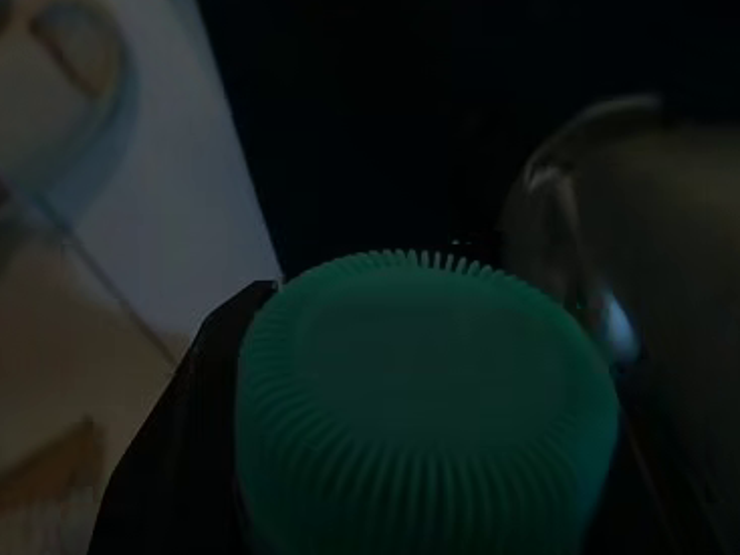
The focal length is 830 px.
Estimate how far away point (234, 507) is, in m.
0.066
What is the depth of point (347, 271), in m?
0.076
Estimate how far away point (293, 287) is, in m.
0.076
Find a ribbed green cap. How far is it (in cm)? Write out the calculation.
Pixel: (428, 408)
Opposite edges: (236, 449), (611, 449)
Apparent span = 611 − 236 = 375 px
True span ≈ 3.0 cm
Depth = focal length × true span ÷ apparent span = 830 × 3.0 ÷ 375 = 6.6 cm
